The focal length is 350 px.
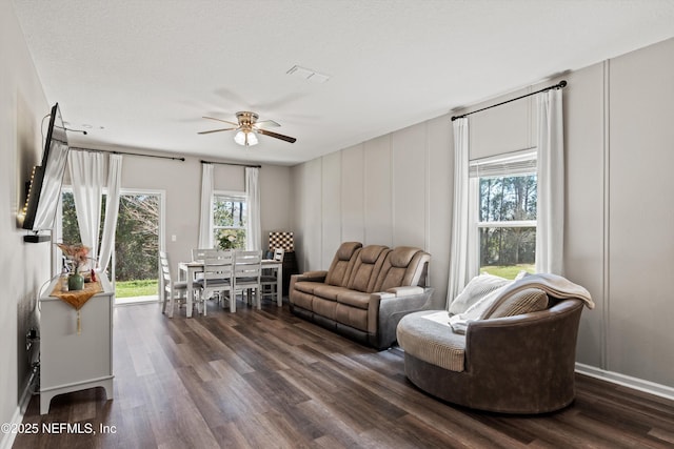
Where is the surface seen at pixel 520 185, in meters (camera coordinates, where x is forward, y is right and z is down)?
(3.74, 1.94, -0.41)

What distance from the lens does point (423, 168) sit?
468 cm

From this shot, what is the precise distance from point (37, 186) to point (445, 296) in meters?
4.05

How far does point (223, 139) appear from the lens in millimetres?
5555

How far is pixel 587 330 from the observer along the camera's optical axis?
3107 millimetres

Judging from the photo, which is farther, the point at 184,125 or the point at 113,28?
the point at 184,125

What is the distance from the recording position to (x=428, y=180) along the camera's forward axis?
461cm

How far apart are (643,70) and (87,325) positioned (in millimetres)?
4741

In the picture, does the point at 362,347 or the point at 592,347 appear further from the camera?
the point at 362,347

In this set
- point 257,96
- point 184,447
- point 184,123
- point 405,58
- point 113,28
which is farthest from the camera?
point 184,123

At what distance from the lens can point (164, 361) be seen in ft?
11.4

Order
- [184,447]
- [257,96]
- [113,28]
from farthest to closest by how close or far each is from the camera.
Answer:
[257,96]
[113,28]
[184,447]

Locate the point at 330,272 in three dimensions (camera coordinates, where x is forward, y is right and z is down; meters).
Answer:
(5.53, -0.11, 0.76)

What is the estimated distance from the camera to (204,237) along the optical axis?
6.83 metres

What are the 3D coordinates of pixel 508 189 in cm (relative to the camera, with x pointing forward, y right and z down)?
(387, 187, -38)

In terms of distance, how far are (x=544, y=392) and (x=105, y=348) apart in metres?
3.21

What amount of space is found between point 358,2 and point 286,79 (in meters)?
1.30

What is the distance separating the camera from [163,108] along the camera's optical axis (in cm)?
419

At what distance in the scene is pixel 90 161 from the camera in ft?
19.2

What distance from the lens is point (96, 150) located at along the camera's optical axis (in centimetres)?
595

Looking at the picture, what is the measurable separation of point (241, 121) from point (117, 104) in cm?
140

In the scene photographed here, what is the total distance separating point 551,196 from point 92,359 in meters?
4.06
